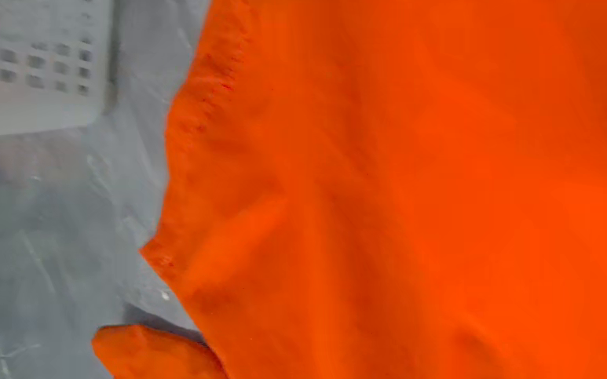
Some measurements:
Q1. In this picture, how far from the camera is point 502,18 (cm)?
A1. 19.4 centimeters

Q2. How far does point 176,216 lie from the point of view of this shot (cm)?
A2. 35.1 centimeters

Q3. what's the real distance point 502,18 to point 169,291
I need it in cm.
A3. 26.3 centimeters

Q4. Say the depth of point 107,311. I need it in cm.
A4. 42.7 centimeters

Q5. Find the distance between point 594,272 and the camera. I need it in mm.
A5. 159 millimeters

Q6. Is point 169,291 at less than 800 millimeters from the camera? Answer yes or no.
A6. yes

